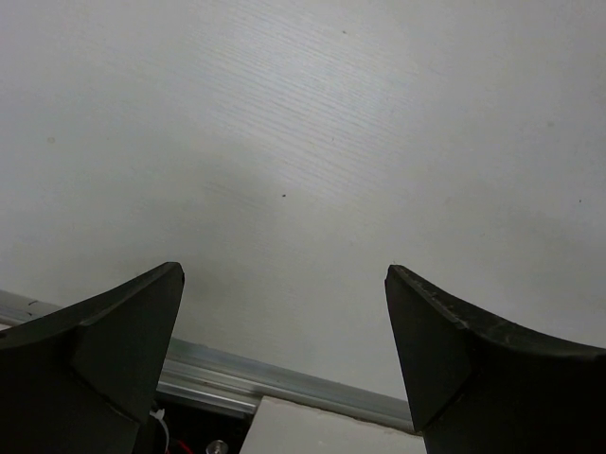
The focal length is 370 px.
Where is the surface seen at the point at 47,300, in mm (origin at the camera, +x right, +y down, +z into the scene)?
(-204, 57, 302)

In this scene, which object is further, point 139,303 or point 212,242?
point 212,242

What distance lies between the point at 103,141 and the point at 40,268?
0.115 metres

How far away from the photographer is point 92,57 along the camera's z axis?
0.274 meters

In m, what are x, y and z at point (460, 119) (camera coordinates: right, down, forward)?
(0.146, -0.098, 0.327)

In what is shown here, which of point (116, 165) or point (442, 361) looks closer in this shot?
point (442, 361)

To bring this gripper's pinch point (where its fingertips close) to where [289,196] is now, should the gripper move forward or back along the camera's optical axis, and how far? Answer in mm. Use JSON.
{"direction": "forward", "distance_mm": 167}

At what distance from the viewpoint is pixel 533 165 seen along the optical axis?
1.137 ft

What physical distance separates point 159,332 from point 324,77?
0.247 metres

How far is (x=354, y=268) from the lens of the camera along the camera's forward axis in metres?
0.338

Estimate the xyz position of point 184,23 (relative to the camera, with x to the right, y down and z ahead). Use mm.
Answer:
(-84, -157, 278)

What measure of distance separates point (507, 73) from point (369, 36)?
0.130 metres

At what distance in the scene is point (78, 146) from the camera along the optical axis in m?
0.284

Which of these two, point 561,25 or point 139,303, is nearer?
point 139,303

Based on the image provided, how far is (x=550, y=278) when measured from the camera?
0.374 m

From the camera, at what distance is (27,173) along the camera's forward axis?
0.282 m

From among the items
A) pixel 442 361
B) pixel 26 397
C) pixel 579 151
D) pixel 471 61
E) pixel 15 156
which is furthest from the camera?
pixel 579 151

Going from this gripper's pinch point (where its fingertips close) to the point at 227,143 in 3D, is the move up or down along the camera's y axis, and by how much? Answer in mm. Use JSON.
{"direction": "up", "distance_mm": 87}

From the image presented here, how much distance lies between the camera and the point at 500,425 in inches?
2.67

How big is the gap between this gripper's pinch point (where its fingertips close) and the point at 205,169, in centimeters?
17.9

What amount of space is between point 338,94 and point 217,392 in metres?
0.286

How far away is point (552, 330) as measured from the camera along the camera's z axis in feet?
1.271

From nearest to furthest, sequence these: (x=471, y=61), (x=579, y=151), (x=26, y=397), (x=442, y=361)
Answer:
(x=26, y=397) → (x=442, y=361) → (x=471, y=61) → (x=579, y=151)

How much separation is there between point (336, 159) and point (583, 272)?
0.950 ft

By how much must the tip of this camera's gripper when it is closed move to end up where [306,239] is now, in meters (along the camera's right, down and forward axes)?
(0.015, -0.009, 0.176)

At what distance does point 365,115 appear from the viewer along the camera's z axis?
0.313 metres

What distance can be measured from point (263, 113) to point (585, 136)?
30.6 cm
